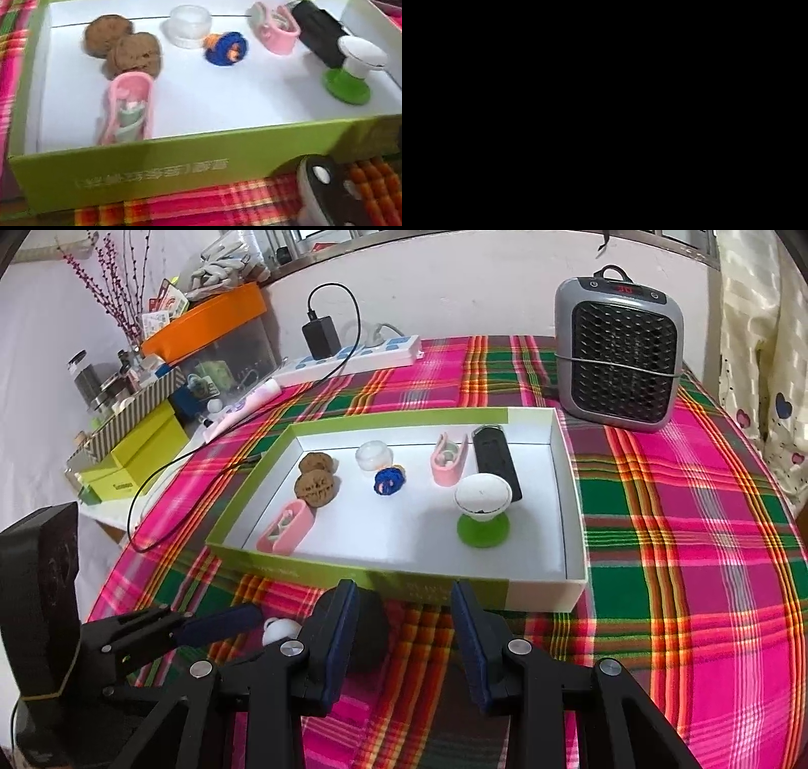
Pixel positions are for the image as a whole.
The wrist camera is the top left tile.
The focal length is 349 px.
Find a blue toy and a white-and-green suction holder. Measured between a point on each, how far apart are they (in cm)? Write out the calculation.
Blue toy: pixel (227, 49), depth ≈ 19.8 cm
White-and-green suction holder: pixel (350, 68), depth ≈ 19.7 cm
Gap across the image ≈ 7.5 cm
Depth gap = 19.8 − 19.7 = 0.1 cm
Total distance = √(gap across the image² + depth gap²) = √(7.5² + 0.1²) = 7.5 cm
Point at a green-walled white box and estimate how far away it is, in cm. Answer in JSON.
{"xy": [180, 164], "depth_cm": 12.9}
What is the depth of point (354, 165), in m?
0.175
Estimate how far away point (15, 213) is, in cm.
12.3
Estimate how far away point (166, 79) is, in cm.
18.9
